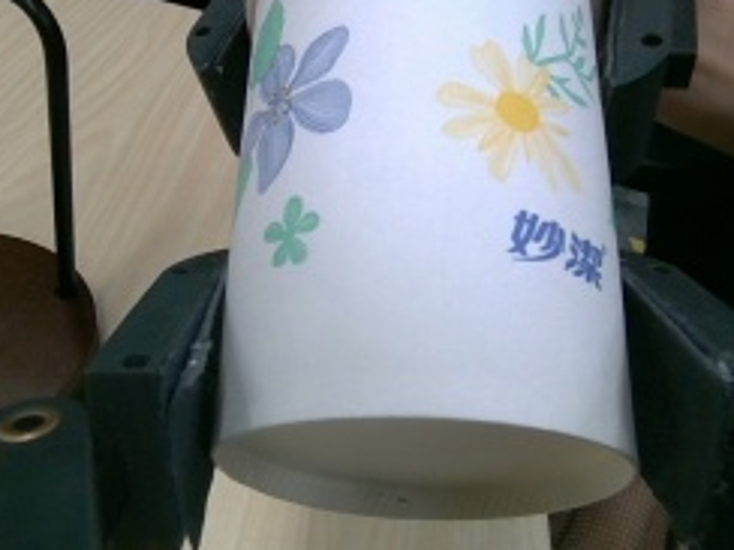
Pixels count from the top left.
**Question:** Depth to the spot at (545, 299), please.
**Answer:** 7.2 cm

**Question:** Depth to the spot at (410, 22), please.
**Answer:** 7.9 cm

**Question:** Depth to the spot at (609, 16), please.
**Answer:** 12.5 cm

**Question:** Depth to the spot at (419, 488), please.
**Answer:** 8.9 cm

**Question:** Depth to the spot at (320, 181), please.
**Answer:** 7.6 cm

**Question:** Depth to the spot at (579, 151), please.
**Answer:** 8.2 cm

